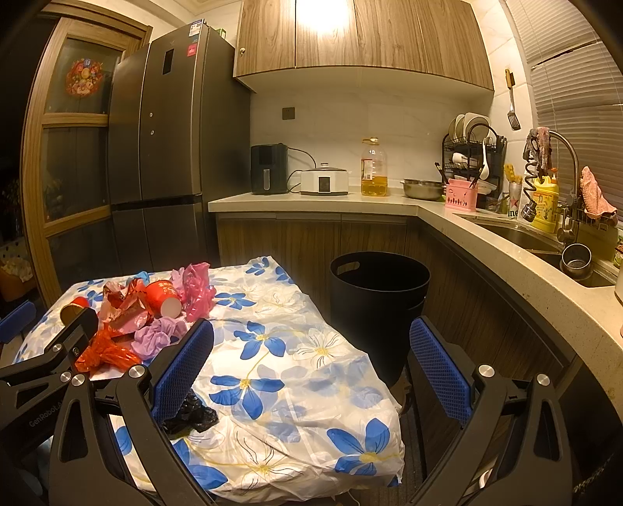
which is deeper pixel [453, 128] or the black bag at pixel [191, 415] Pixel [453, 128] is deeper.
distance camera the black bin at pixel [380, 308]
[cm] It's roughly 41.7 cm from the lens.
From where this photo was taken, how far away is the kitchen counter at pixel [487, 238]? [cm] That's 44.0 cm.
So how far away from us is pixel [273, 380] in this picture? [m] Depth: 0.309 m.
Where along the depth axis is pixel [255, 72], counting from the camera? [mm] Roughly 1046 mm from the viewpoint.
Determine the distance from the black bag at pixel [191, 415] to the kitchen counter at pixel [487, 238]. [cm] Roughly 63.9 cm.
